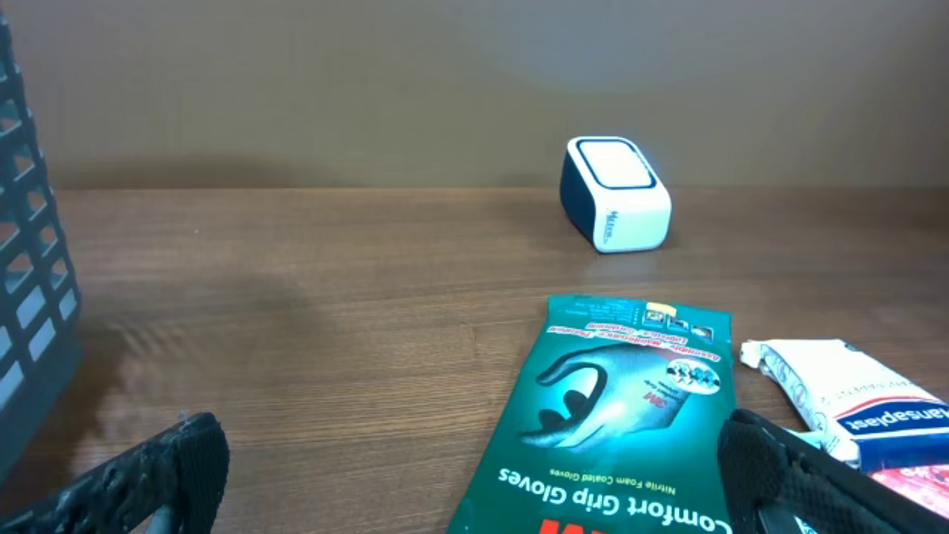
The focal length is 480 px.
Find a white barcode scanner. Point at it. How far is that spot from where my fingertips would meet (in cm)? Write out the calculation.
Where the fingertips would meet: pixel (472, 439), depth ≈ 9.5 cm
White barcode scanner: pixel (614, 195), depth ≈ 47.9 cm
Ahead = object depth − fingertip depth = 47.9 − 9.5 = 38.4 cm
Right of the fingertips ≈ 13.7 cm
Down from the fingertips ≈ -10.7 cm
Straight-line distance = √(ahead² + right² + down²) = √(38.4² + 13.7² + (-10.7)²) = 42.2 cm
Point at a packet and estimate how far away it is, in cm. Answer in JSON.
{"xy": [601, 460], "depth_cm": 25.8}
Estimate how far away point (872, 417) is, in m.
0.274
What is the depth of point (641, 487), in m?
0.241
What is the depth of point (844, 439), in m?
0.266
